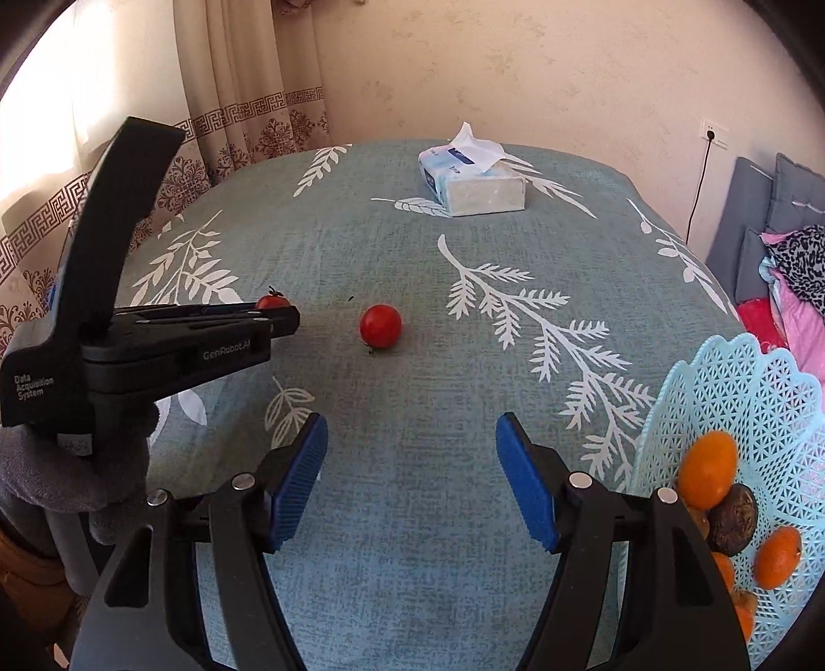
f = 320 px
Looking at the picture, what's the actual width of the small red fruit located at (382, 320)?
=> roughly 1.0 inches
Report the depth value at the tissue pack located at (457, 180).
=> roughly 11.1 inches
